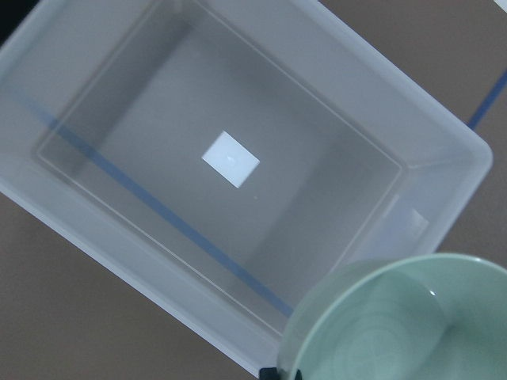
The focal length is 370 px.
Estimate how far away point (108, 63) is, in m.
0.342
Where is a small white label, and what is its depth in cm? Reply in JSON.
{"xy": [226, 156], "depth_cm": 35.6}
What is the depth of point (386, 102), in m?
0.312
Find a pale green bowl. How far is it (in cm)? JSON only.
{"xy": [423, 317], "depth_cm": 20.5}
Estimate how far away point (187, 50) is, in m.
0.352
